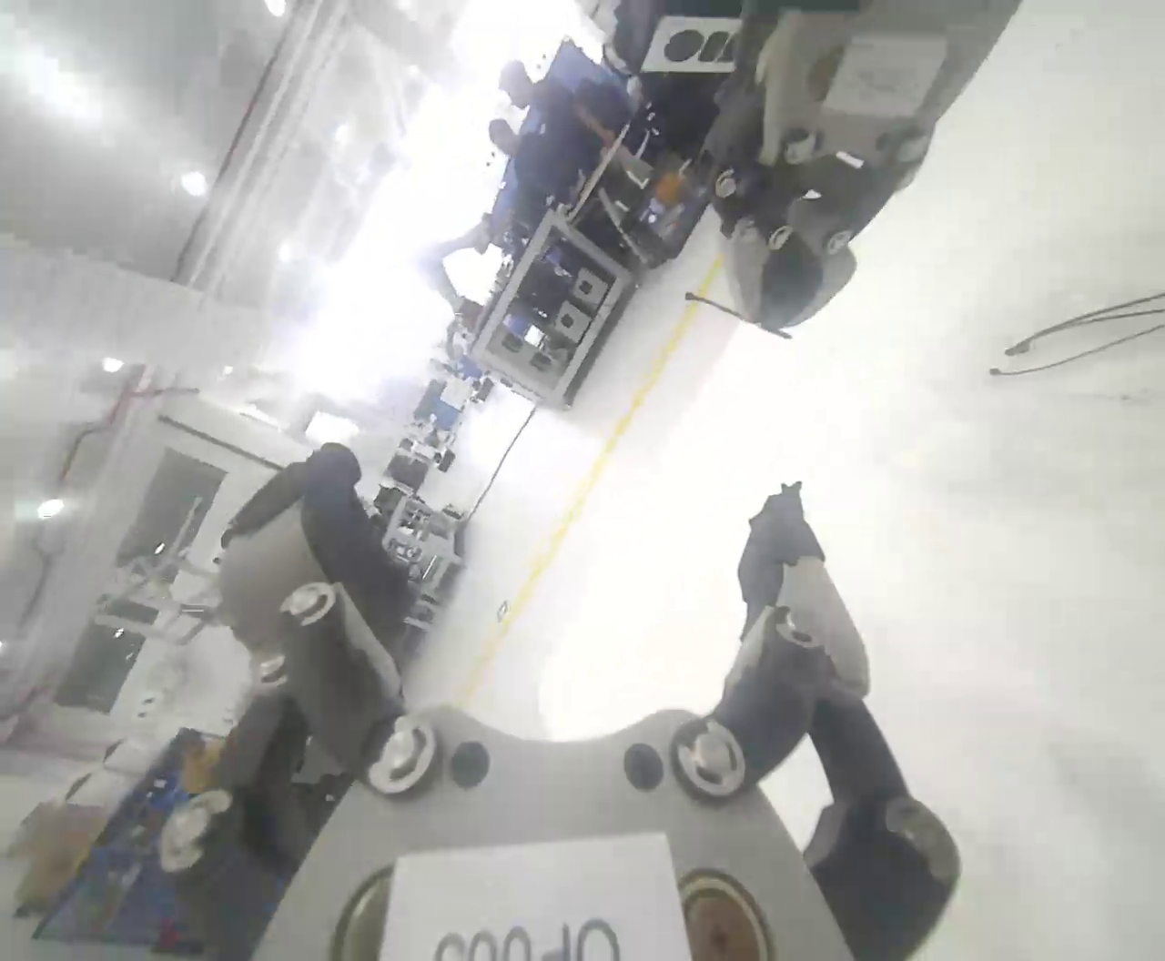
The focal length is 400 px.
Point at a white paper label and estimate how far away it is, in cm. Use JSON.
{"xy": [604, 899], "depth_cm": 4.6}
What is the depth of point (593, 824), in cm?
5.3
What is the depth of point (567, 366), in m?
3.32
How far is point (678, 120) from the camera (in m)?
2.98
